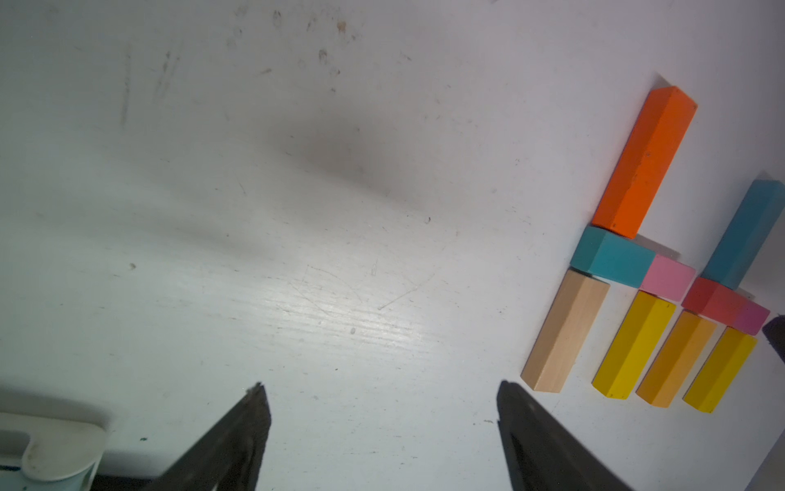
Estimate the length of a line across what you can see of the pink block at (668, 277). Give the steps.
Real size: about 2.9 cm
Edge pixels: (661, 297), (675, 261)
Apparent size = sqrt((675 - 661)^2 + (297 - 261)^2) = 39 px
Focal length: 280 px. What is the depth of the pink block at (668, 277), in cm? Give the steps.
Distance = focal length * real size / apparent size = 280 * 2.9 / 39 = 20.8 cm
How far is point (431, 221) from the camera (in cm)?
15.9
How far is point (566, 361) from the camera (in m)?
0.207
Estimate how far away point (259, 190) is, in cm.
13.1
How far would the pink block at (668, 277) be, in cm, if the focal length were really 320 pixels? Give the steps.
Distance = focal length * real size / apparent size = 320 * 2.9 / 39 = 23.8 cm
